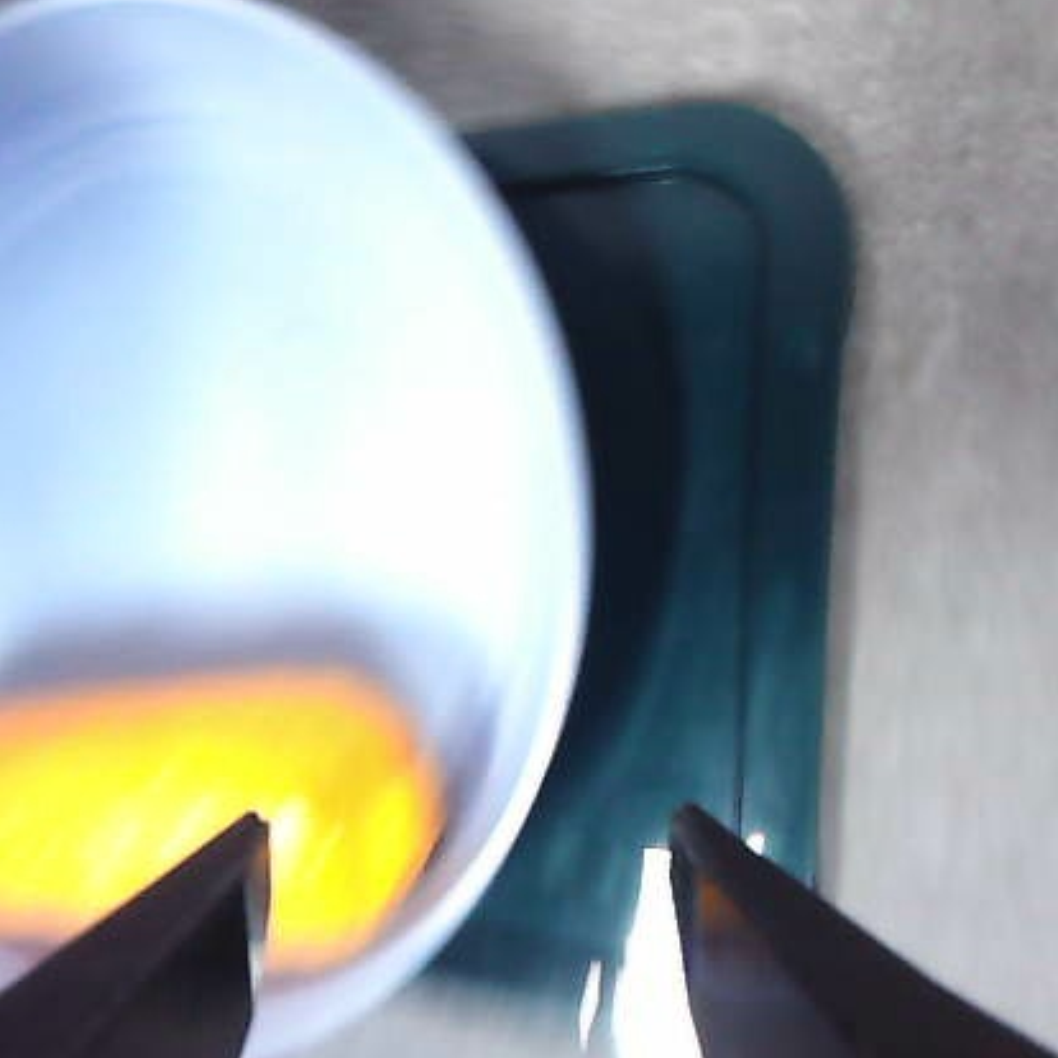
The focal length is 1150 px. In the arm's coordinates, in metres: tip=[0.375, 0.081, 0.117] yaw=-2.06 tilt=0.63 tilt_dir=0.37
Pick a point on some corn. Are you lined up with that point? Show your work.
Corn: pixel (129, 816)
Spot straight below the gripper: (710, 756)
Offset right in the picture ≈ -0.088 m
Offset up in the picture ≈ -0.012 m
Picture right, in the arm's axes = (cos(yaw), sin(yaw)) = (cos(-2.06), sin(-2.06)) = (-0.470, -0.883)
Picture up, in the arm's axes = (-sin(yaw), cos(yaw)) = (0.883, -0.470)
Move = offset right × picture right + offset up × picture up = -0.088 × (-0.470, -0.883) + (-0.012) × (0.883, -0.470) = (0.031, 0.083) m
Goal = tip + move = (0.375, 0.081) + (0.031, 0.083) = (0.406, 0.164) m
Length of the move = √(0.031² + 0.083²) = 0.089 m
Lined up (within 0.02 m)? 0.089 ≥ 0.02, so no
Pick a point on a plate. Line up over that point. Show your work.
Plate: pixel (144, 343)
Spot straight below the gripper: (710, 756)
Offset right in the picture ≈ -0.119 m
Offset up in the picture ≈ 0.079 m
Picture right, in the arm's axes = (cos(yaw), sin(yaw)) = (cos(-2.06), sin(-2.06)) = (-0.470, -0.883)
Picture up, in the arm's axes = (-sin(yaw), cos(yaw)) = (0.883, -0.470)
Move = offset right × picture right + offset up × picture up = -0.119 × (-0.470, -0.883) + 0.079 × (0.883, -0.470) = (0.126, 0.068) m
Goal = tip + move = (0.375, 0.081) + (0.126, 0.068) = (0.501, 0.149) m
Length of the move = √(0.126² + 0.068²) = 0.143 m
Lined up to begin with (within 0.02 m)? 0.143 ≥ 0.02, so no
